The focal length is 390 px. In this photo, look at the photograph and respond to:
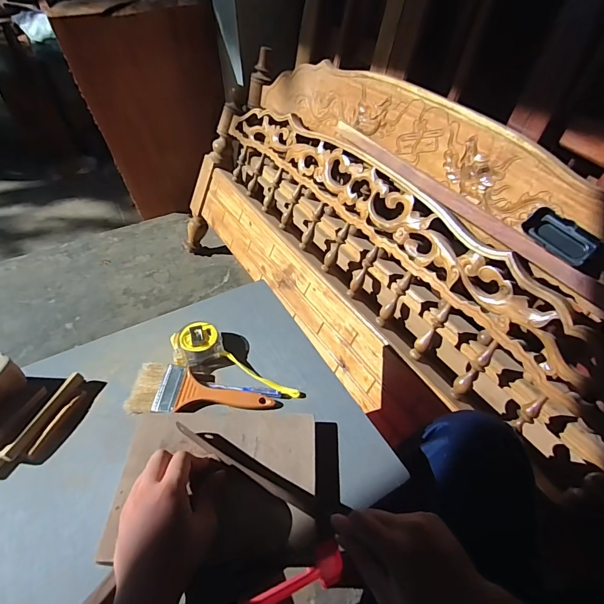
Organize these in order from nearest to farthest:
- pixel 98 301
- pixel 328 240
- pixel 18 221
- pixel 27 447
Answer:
pixel 27 447 < pixel 328 240 < pixel 98 301 < pixel 18 221

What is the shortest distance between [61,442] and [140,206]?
145.7 cm

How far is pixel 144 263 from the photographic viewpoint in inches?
60.93

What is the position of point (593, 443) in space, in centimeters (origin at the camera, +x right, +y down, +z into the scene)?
(47.7, 23.2, 61.7)

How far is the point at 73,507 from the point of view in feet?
1.455

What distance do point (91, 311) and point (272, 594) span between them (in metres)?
1.088

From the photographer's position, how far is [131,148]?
1.563 meters

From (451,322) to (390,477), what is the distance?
464mm

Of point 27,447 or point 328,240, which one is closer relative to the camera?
point 27,447

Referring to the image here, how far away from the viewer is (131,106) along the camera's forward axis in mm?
1456

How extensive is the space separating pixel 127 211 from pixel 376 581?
224.3cm

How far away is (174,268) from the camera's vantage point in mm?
1513

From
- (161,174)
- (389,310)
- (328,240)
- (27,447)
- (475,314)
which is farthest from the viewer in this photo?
(161,174)

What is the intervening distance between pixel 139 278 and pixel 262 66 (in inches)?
33.74

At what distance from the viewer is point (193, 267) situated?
1.491 m

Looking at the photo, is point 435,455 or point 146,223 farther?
point 146,223

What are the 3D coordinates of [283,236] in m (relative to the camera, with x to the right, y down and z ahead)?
(-0.050, -0.182, 1.094)

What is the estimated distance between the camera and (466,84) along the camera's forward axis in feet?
2.404

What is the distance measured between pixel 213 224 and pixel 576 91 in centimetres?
109.2

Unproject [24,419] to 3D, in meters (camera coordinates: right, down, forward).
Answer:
(-0.345, 0.146, 0.493)

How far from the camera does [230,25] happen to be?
126.4 centimetres

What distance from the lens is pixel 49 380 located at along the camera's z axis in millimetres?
529

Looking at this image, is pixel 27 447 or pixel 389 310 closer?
pixel 27 447
